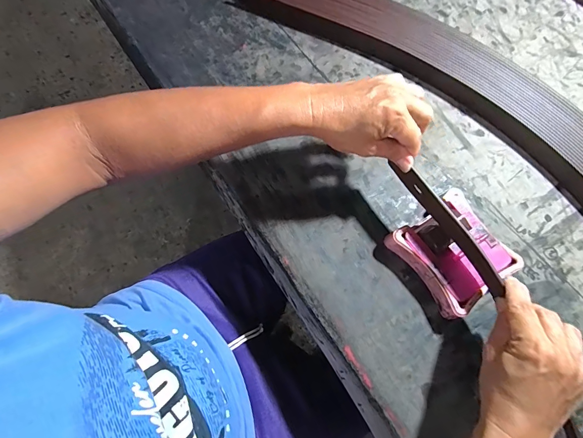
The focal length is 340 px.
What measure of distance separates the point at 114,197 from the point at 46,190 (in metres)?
1.059

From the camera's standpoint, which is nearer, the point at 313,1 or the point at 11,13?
the point at 313,1

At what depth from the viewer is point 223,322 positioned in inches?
19.36

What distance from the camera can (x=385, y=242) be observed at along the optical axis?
422mm

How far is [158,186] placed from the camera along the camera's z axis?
123.4cm

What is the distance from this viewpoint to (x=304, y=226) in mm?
429

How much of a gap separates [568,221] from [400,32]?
0.336m

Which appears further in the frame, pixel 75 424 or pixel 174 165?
pixel 174 165

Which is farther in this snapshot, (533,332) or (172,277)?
(172,277)

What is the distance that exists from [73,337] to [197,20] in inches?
18.29

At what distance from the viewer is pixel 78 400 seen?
219mm

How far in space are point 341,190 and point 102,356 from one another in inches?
12.33

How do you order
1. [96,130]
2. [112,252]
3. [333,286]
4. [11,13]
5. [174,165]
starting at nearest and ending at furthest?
[96,130] < [174,165] < [333,286] < [112,252] < [11,13]

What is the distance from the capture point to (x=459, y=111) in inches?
18.85

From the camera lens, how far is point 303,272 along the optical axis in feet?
1.351

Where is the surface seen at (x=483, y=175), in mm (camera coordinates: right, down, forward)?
(255, -57, 453)

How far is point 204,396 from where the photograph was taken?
1.101 feet

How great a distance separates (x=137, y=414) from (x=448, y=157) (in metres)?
0.450

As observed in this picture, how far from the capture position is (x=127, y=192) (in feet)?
4.032

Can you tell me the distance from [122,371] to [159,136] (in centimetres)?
19.8

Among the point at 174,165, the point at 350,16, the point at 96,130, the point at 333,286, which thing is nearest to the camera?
the point at 96,130

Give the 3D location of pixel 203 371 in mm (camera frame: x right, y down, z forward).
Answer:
(-92, 160, 357)

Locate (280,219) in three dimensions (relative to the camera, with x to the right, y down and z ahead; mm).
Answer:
(-14, 0, 431)
